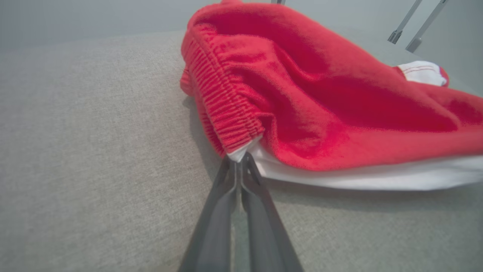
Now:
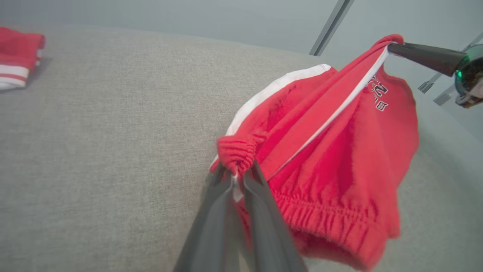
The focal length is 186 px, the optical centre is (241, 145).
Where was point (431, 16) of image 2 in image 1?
out of view
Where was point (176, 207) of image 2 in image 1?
[40, 255]
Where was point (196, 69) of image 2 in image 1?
[96, 71]
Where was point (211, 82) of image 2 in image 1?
[113, 82]
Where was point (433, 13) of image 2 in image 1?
out of view
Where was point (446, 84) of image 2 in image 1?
[414, 29]
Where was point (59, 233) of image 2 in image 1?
out of view
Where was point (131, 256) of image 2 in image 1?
out of view
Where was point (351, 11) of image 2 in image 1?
out of view
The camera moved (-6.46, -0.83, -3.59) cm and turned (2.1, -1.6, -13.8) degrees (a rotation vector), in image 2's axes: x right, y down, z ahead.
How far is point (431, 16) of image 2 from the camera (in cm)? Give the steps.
In image 1: out of view, so can't triangulate
Depth by eye ≈ 74.6 cm
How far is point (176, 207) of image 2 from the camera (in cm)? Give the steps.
In image 1: (40, 255)
Lens distortion: too large to triangulate
Depth by eye ≈ 12.1 cm
